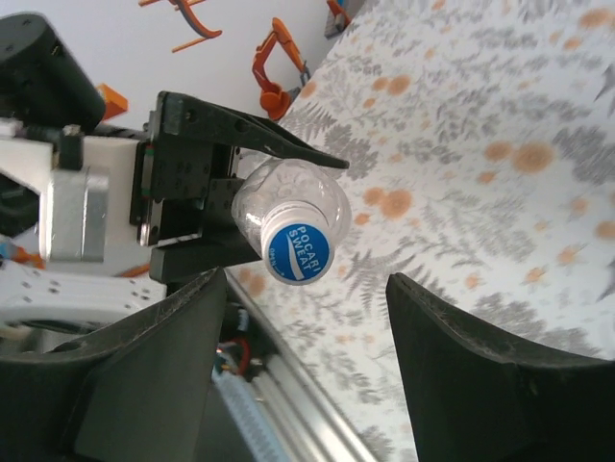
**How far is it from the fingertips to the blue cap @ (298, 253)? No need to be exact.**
1 cm.

